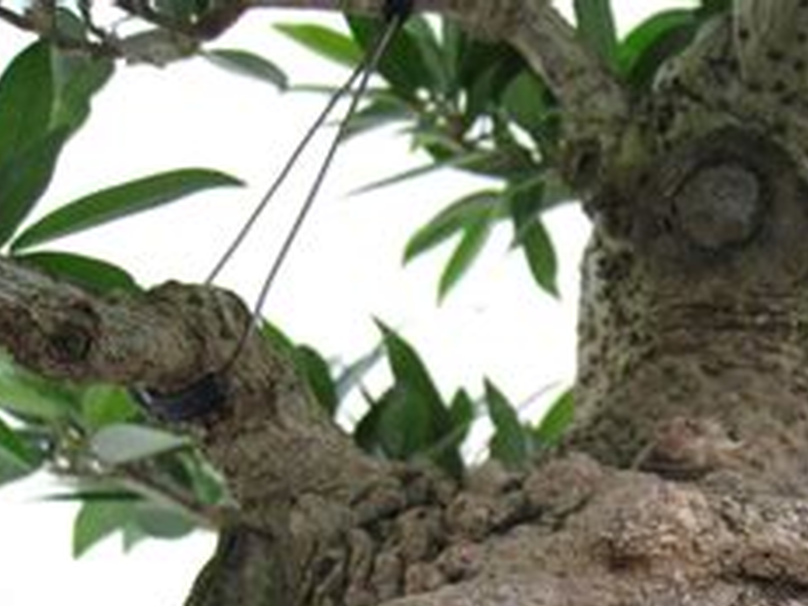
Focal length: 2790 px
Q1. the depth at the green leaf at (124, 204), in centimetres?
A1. Close to 62.5cm.

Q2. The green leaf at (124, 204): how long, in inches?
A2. It comes to about 2.0in.

